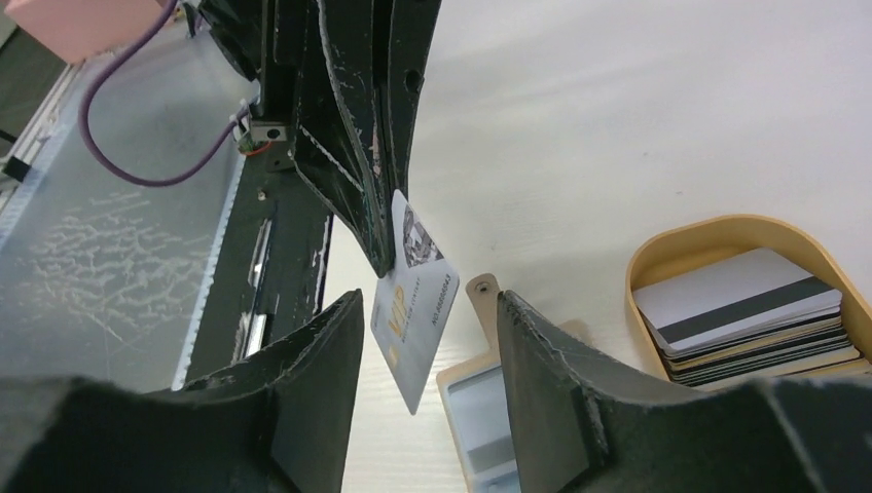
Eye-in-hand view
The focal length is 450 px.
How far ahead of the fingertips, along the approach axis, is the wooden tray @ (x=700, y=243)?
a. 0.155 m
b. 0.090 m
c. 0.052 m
b
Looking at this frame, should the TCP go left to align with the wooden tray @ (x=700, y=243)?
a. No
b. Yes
a
